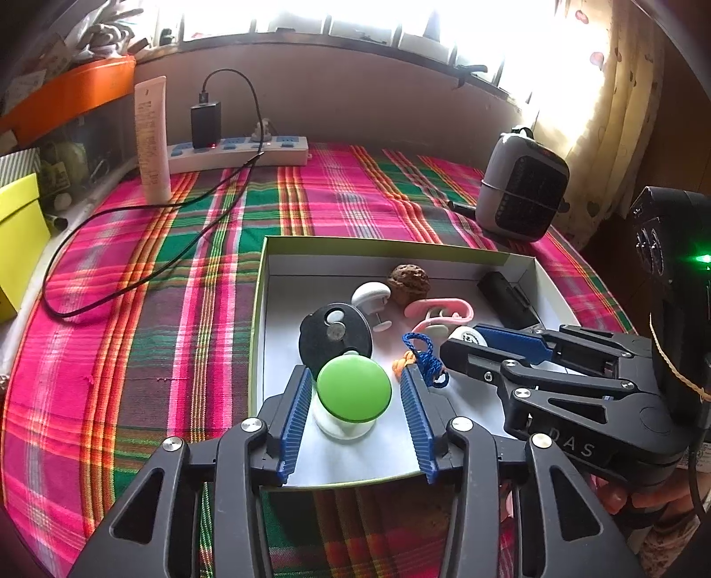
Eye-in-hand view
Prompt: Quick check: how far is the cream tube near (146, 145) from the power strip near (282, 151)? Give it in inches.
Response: roughly 7.2 in

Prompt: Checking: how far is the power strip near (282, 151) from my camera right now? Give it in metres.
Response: roughly 0.321 m

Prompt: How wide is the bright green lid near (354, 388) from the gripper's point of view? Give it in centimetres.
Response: roughly 3.3 cm

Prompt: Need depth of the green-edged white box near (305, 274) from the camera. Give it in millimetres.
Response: roughly 195 mm

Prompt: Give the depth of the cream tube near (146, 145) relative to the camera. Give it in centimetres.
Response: roughly 18.5 cm

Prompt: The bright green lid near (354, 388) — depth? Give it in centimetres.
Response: roughly 11.4 cm

